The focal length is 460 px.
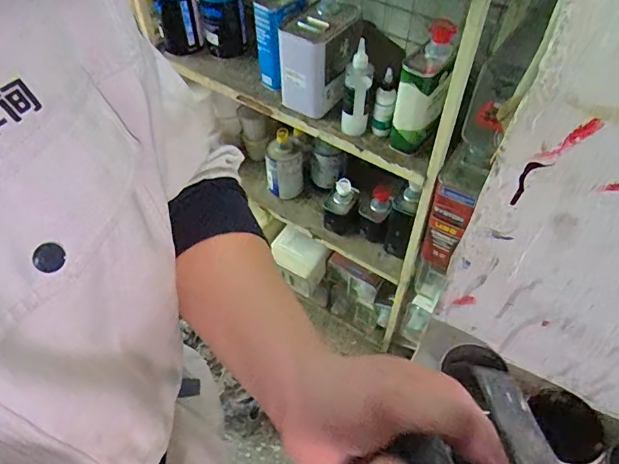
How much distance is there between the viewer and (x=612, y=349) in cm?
37.3

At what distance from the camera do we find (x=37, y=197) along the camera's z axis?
0.692 ft

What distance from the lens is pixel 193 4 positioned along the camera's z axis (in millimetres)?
881

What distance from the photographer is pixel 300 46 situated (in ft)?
2.460

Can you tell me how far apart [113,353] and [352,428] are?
0.152 metres

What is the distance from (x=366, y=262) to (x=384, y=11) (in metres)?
0.598

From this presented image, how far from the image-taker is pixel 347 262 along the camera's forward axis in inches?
49.19

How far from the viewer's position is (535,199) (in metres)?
0.327

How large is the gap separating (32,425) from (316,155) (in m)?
0.936

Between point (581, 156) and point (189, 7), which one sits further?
point (189, 7)

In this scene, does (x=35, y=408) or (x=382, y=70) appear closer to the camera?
(x=35, y=408)

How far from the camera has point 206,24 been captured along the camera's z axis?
88.9 centimetres

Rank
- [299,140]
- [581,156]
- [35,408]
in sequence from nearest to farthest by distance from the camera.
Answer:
1. [35,408]
2. [581,156]
3. [299,140]

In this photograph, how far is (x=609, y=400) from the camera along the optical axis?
41.1cm

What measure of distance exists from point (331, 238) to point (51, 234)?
3.154ft

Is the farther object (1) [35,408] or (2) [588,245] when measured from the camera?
(2) [588,245]

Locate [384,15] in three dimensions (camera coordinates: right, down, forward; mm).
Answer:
(122, -353, 754)

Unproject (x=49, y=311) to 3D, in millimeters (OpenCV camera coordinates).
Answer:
(-128, 39, 229)

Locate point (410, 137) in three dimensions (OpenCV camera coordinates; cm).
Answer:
(17.6, -16.4, 81.0)

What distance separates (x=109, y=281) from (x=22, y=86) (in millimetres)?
111

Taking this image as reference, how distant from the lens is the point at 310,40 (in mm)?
722

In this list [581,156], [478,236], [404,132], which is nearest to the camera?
[581,156]

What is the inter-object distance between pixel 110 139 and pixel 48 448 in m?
0.163
